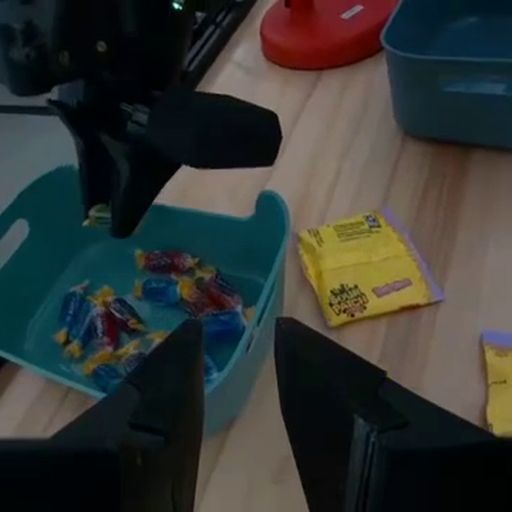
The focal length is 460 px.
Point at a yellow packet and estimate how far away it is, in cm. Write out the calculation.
Pixel: (366, 263)
Edges: (311, 282), (416, 252)
Size in the image = sqrt((416 - 311)**2 + (282 - 252)**2) = 109 px
Real size ~ 7.2 cm
Depth = focal length * real size / size in the image = 460 * 7.2 / 109 = 30.4 cm
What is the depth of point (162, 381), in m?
0.073
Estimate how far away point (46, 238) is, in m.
0.352
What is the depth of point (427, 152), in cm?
35.6
